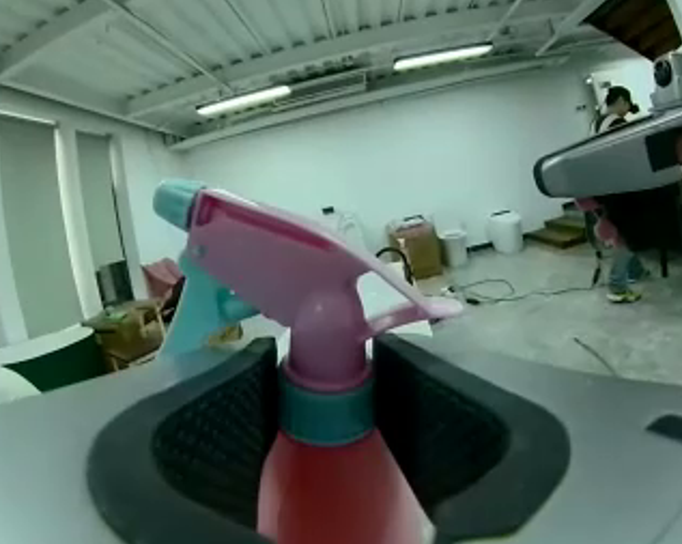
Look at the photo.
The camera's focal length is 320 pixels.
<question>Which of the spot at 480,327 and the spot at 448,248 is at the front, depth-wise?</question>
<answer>spot at 480,327</answer>
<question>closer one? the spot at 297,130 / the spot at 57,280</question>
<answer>spot at 57,280</answer>
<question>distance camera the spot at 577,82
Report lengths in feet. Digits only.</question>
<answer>12.6</answer>
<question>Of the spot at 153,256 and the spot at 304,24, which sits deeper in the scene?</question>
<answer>spot at 153,256</answer>
